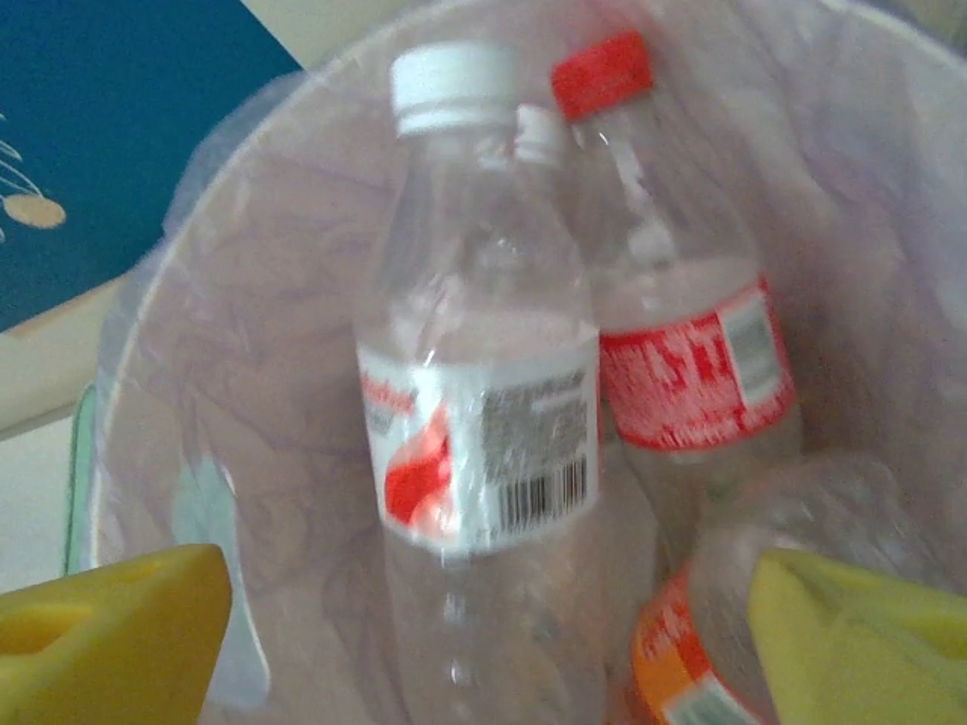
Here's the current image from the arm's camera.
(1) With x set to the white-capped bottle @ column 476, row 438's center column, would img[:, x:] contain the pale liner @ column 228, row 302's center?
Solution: no
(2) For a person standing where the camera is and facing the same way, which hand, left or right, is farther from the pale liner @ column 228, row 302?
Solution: right
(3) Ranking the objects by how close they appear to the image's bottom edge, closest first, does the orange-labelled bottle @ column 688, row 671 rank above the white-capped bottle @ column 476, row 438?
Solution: yes
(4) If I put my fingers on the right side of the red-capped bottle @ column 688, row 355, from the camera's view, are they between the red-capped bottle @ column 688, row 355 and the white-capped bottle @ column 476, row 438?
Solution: no
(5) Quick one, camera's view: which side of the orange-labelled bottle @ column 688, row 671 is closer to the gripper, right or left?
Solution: left
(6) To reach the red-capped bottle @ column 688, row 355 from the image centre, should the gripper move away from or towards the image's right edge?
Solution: towards
